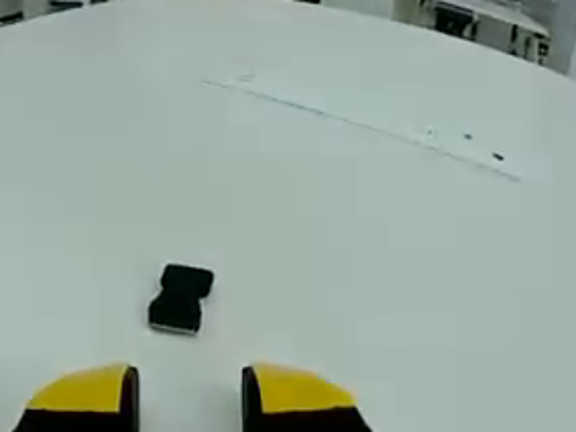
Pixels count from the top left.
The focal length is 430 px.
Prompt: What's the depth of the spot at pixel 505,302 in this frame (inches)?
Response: 8.0 in

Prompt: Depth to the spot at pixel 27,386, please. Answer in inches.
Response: 4.8 in

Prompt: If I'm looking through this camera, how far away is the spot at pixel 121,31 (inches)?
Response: 22.5 in

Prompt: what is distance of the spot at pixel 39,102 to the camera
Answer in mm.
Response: 325 mm

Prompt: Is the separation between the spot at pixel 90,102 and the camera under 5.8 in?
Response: no

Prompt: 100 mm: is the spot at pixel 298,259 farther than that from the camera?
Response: yes

